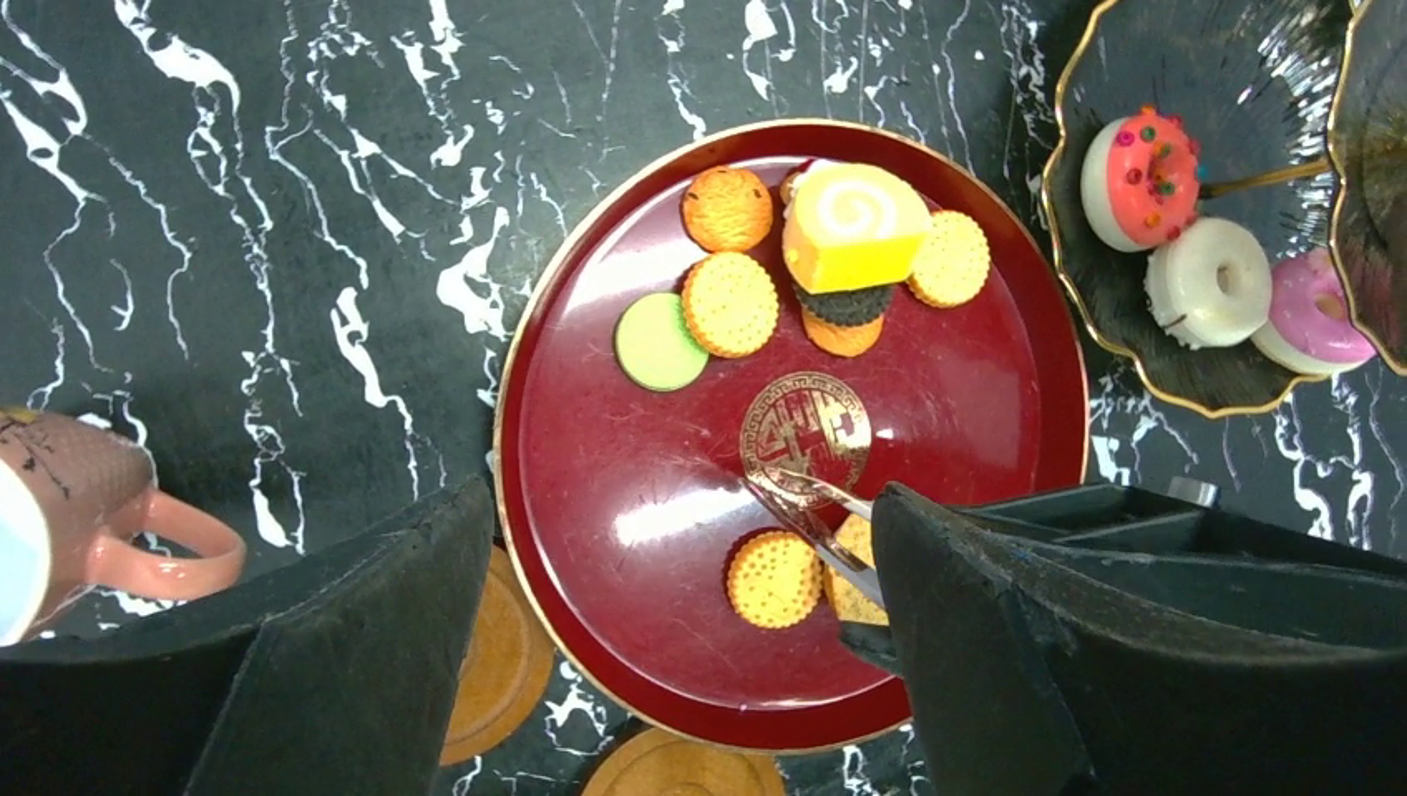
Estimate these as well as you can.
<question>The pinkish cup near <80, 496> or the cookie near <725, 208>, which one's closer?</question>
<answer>The pinkish cup.</answer>
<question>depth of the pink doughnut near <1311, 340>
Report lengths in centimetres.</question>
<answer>~37.8 centimetres.</answer>
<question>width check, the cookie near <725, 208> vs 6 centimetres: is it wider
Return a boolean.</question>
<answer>False</answer>
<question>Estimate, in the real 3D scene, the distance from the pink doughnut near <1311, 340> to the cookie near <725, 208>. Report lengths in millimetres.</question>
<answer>~323 millimetres.</answer>
